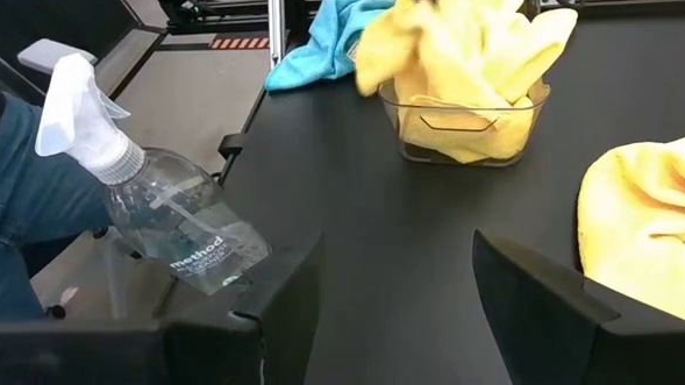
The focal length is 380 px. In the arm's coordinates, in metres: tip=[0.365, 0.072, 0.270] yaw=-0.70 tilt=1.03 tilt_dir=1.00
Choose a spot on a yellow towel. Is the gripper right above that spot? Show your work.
Yellow towel: pixel (464, 54)
Spot straight below the gripper: below the picture
Offset right in the picture ~ 0.058 m
Offset up in the picture ~ 0.271 m
Picture right, in the arm's axes = (cos(yaw), sin(yaw)) = (cos(-0.70), sin(-0.70)) = (0.765, -0.644)
Picture up, in the arm's axes = (-sin(yaw), cos(yaw)) = (0.644, 0.765)
Move = offset right * picture right + offset up * picture up = 0.058 * (0.765, -0.644) + 0.271 * (0.644, 0.765) = (0.219, 0.170) m
Goal = tip + move = (0.365, 0.072) + (0.219, 0.170) = (0.584, 0.242) m
Distance to move = sqrt(0.219**2 + 0.170**2) = 0.277 m
Lined up (within 0.02 m)? 0.277 >= 0.02, so no
